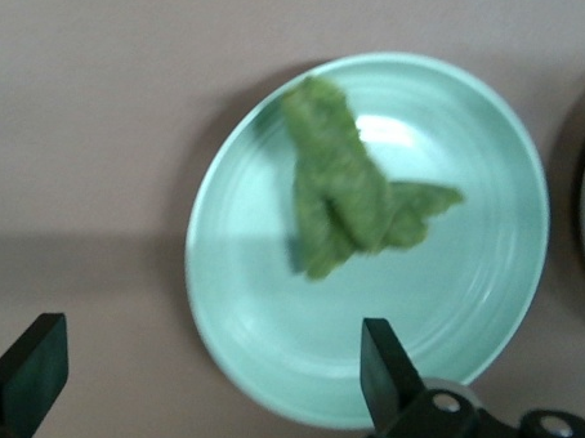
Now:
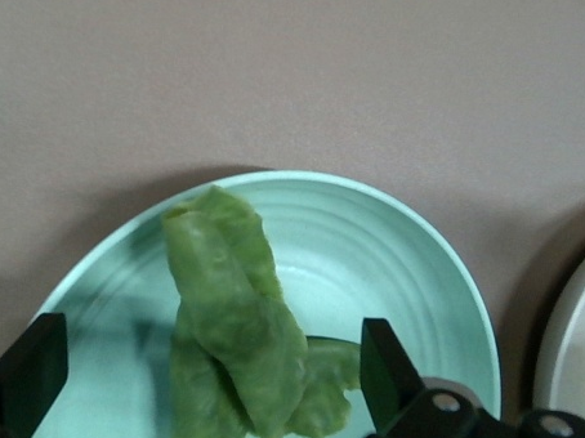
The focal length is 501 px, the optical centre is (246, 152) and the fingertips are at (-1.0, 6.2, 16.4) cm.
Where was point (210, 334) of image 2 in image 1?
[320, 178]
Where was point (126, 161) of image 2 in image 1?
[240, 68]
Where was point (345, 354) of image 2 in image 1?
[421, 190]
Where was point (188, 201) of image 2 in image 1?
[292, 88]
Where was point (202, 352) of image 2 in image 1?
[316, 193]
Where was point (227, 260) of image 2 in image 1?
[327, 125]
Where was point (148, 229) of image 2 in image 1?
[268, 112]
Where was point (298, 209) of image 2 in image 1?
[372, 84]
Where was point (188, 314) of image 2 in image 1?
[304, 167]
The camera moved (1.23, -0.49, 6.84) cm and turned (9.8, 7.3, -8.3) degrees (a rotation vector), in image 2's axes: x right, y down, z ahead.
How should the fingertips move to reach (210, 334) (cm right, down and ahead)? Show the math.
In image 1: (320, 178)
Lens distortion: small
Corrected for the turn = (320, 178) rotated by (-9.8, -7.3, 8.3) degrees = (246, 271)
Parallax in y = 271 − 334 = -63 px
Pixels from centre = 271 − 152 = 119 px
Depth = (focal length × move down − pixels from centre × move ahead) ÷ parallax = (501 × (-0.49) − 119 × 6.84) ÷ (-63) = (-245.49 − 813.96) ÷ (-63) = -1059.45 ÷ (-63) = 16.8 cm
Right of the camera = (x − centre x) × depth ÷ focal length = (210 − 246) × 16.8 ÷ 501 = -1.2 cm
Down from the camera = (y − centre y) × depth ÷ focal length = (334 − 152) × 16.8 ÷ 501 = 6.1 cm
Offset = (right, down, depth) − fingertips = (-1.2, 6.1, 16.8) − (-1.0, 6.2, 16.4) = (-0.2, -0.1, 0.4) cm
Between the fingers? yes
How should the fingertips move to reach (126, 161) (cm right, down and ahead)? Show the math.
In image 1: (240, 68)
Lens distortion: small
Corrected for the turn = (240, 68) rotated by (-9.8, -7.3, 8.3) degrees = (182, 149)
Parallax in x = 182 − 126 = 56 px
Pixels from centre = 182 − 246 = -64 px
Depth = (focal length × move right − pixels from centre × move ahead) ÷ parallax = (501 × 1.23 − (-64) × 6.84) ÷ 56 = (616.23 − (-437.76)) ÷ 56 = 1053.99 ÷ 56 = 18.8 cm
Right of the camera = (x − centre x) × depth ÷ focal length = (126 − 246) × 18.8 ÷ 501 = -4.5 cm
Down from the camera = (y − centre y) × depth ÷ focal length = (161 − 152) × 18.8 ÷ 501 = 0.3 cm
Offset = (right, down, depth) − fingertips = (-4.5, 0.3, 18.8) − (-1.0, 6.2, 16.4) = (-3.5, -5.9, 2.4) cm
Between the fingers? no
